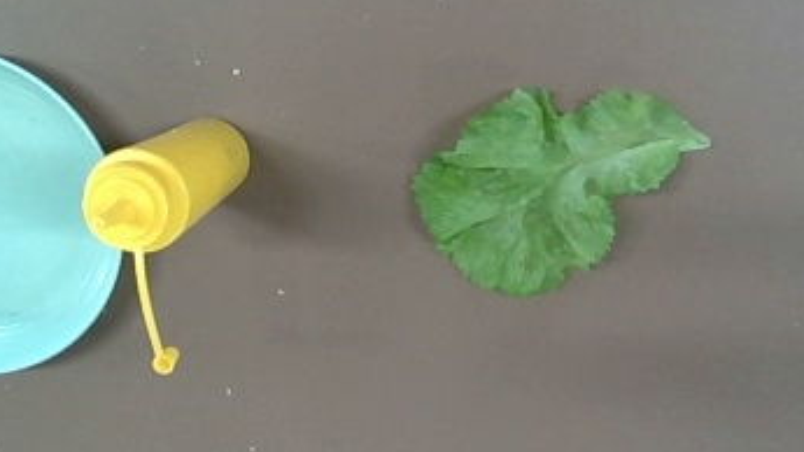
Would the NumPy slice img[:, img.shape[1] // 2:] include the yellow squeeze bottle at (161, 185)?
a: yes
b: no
b
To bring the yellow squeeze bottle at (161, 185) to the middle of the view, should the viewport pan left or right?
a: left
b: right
a
